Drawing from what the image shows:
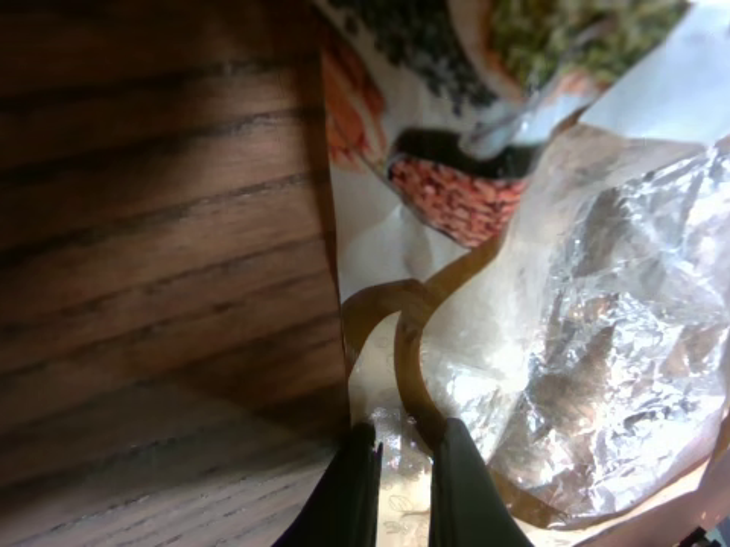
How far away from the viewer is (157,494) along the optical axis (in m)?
0.07

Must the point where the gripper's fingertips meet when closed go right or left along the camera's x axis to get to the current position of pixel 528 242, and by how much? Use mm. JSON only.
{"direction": "right", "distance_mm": 24}

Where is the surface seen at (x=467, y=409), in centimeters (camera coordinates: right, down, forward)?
(1.9, 2.5, 9.1)

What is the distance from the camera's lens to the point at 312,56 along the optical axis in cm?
5.4

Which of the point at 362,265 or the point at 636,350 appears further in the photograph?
the point at 636,350

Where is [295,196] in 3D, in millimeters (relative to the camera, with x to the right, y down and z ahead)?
(-9, -9, 61)

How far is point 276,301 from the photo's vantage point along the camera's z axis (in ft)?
0.22

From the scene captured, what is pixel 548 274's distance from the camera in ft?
0.28

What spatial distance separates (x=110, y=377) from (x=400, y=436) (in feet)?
0.17

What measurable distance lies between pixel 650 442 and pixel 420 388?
6.4cm

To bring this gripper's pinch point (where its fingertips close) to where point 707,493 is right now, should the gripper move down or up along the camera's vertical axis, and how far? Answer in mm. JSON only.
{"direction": "down", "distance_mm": 131}

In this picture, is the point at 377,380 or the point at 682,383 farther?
the point at 682,383

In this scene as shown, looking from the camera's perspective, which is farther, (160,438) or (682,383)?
(682,383)

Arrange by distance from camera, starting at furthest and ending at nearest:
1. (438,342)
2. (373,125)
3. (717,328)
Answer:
(717,328)
(438,342)
(373,125)

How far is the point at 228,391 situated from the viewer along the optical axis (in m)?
0.07

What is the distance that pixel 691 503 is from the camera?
0.34 metres

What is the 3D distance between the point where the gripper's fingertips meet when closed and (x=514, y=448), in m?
0.03

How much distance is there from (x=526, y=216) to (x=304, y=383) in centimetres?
4.3

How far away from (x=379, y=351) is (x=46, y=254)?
4.7 centimetres

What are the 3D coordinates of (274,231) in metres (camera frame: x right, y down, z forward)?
(-0.011, -0.005, 0.062)

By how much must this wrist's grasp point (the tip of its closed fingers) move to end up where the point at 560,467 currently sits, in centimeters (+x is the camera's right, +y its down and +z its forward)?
(4.2, 0.9, 1.2)

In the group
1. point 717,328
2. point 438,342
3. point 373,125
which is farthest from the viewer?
point 717,328

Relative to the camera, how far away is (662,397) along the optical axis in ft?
0.35

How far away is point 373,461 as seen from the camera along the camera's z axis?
82 millimetres

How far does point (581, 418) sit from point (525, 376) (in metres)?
0.02

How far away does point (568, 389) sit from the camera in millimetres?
99

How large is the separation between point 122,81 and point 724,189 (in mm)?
97
